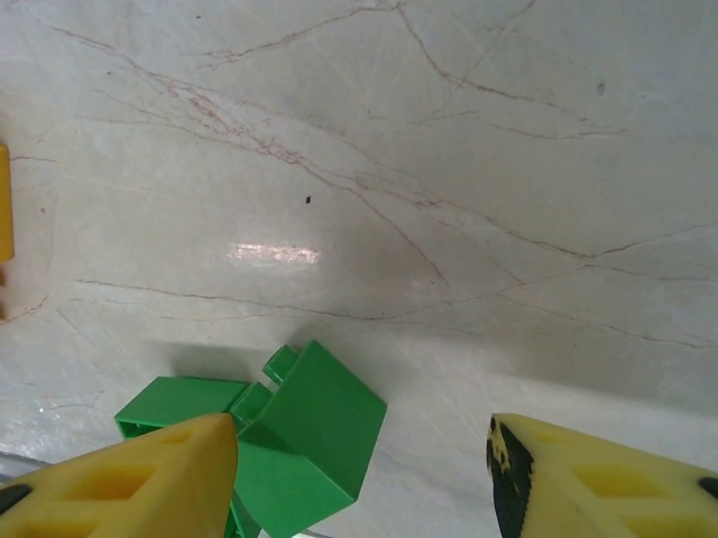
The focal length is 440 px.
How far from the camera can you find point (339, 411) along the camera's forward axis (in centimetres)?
11.1

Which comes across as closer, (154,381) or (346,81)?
(346,81)

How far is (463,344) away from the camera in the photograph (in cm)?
10.8

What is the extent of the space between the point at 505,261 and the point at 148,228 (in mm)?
94

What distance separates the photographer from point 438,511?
0.135 m

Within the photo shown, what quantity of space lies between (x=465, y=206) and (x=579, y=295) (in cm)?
3.2

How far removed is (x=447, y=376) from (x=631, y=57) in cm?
7.8

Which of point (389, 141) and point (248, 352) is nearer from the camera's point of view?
point (389, 141)

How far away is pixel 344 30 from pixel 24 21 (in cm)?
8.1

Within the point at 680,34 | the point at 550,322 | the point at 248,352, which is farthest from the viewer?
the point at 248,352

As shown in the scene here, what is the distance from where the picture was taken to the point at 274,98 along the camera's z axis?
0.096 m

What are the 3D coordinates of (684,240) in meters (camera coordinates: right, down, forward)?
(0.064, -0.006, 0.085)

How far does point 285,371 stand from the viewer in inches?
4.53

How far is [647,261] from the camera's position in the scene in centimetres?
8.8

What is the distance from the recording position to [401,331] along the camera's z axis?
11.2cm

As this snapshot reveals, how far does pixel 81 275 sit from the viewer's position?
13.7 centimetres

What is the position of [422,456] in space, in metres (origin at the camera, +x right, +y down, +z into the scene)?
(0.020, 0.054, 0.127)

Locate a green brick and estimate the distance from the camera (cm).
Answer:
(320, 437), 10.3 cm
